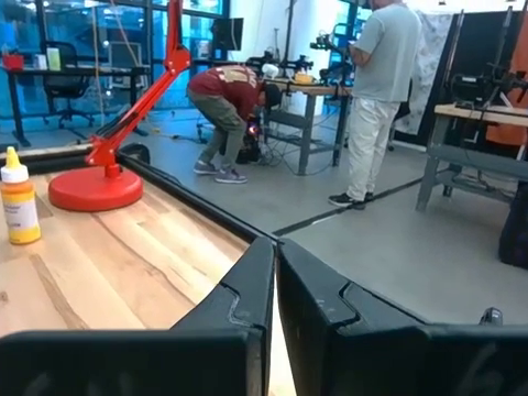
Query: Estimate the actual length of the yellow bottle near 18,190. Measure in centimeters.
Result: About 11.9cm
